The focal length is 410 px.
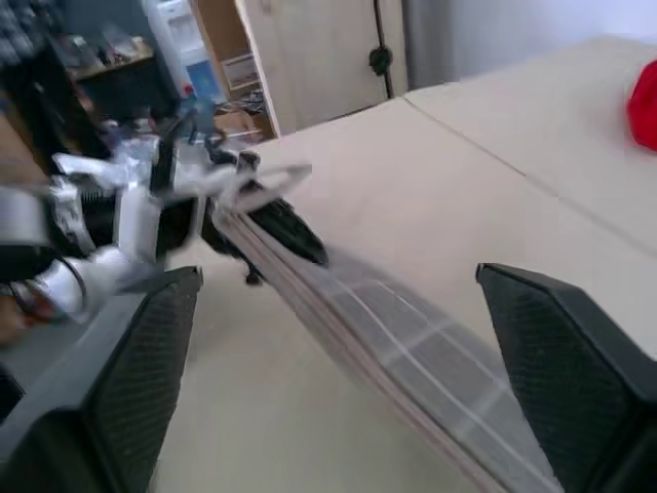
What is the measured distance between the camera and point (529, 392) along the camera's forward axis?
0.263 ft

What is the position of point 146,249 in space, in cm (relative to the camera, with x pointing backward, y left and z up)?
(-29.3, 12.8, -0.2)

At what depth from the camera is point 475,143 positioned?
0.554 meters

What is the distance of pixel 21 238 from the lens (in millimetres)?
319

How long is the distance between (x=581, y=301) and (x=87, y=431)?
8.2 cm

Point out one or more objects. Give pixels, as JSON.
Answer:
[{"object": "grey plaid pouch", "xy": [412, 355]}, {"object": "beige table", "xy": [462, 175]}]

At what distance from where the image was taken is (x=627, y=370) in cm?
5.9

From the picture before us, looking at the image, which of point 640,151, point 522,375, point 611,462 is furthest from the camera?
point 640,151

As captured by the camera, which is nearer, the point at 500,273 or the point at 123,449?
the point at 123,449

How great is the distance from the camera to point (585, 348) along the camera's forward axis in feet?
0.210

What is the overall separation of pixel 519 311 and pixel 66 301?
320 mm

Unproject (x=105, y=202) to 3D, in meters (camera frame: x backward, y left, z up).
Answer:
(-0.337, 0.183, 0.036)

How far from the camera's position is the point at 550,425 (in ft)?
0.240

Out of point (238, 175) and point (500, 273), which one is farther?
point (238, 175)

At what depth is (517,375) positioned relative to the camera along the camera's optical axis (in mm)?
85

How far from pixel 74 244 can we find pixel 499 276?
1.152 feet

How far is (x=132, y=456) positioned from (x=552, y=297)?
7.8cm

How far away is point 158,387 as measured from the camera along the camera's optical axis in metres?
0.075
